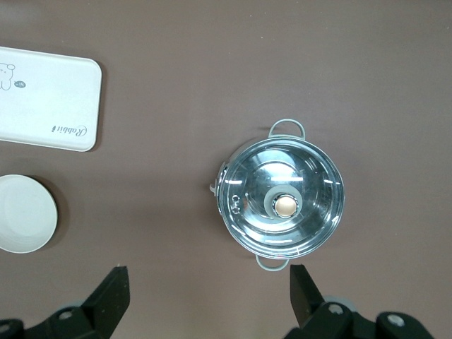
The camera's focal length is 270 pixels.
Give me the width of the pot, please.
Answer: 243 millimetres
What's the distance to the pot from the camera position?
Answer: 502 millimetres
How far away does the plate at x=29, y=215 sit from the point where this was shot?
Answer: 688 millimetres
